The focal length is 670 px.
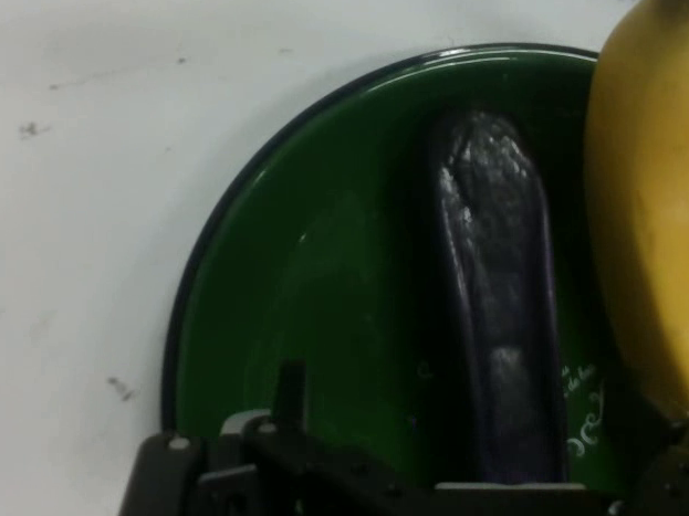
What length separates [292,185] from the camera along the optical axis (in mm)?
238

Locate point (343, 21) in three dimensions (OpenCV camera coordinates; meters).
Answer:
(0.000, -0.096, 0.272)

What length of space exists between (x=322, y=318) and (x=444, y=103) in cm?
8.9

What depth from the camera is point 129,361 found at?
237mm

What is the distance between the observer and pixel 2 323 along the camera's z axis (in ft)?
0.78

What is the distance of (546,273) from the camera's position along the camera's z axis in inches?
8.47

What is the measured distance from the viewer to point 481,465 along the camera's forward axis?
0.669 feet

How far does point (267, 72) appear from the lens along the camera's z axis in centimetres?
26.5

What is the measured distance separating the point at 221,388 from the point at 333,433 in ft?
0.14

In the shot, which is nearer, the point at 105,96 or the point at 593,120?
the point at 593,120

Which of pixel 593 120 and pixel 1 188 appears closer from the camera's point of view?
pixel 593 120

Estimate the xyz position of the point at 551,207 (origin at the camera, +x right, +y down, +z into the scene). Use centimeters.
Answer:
(7.6, -1.9, 24.8)

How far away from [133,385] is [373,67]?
0.15 meters

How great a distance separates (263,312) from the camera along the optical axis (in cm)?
23.8

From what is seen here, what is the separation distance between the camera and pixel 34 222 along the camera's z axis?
0.25 meters

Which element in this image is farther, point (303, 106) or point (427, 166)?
point (303, 106)

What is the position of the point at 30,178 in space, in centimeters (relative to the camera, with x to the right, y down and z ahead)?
(-11.7, -3.0, 25.2)

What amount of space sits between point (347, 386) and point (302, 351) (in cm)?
2.0

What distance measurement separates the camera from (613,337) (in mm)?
239

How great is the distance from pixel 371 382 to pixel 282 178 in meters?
0.08

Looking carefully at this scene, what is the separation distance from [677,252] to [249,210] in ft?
0.44
